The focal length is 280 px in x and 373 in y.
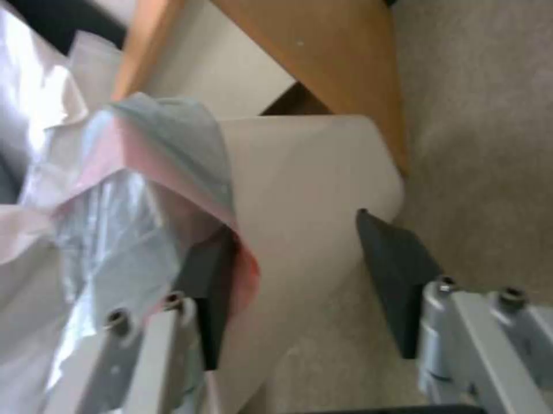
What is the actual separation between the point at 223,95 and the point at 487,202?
0.401m

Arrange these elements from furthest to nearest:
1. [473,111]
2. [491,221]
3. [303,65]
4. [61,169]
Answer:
[61,169]
[473,111]
[491,221]
[303,65]

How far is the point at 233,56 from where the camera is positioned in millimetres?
335

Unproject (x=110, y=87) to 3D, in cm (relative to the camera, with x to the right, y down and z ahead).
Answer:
(-38.9, -21.0, 64.6)

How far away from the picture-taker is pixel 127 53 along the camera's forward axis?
0.515 metres

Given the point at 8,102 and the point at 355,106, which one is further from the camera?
the point at 8,102

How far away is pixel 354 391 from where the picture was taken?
19.89 inches

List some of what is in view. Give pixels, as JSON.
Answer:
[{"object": "trash can", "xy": [300, 190]}]

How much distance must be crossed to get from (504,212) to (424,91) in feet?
0.735

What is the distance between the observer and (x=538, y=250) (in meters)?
0.356

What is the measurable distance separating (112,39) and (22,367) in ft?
1.894

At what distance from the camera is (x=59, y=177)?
21.51 inches

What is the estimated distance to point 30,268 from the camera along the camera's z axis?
0.421 m

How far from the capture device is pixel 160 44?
11.90 inches

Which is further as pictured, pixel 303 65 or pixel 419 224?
pixel 419 224

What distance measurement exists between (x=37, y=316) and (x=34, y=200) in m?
0.173

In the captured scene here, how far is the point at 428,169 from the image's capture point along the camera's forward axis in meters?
0.490

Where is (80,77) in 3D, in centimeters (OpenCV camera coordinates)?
(-43.0, -21.4, 60.6)
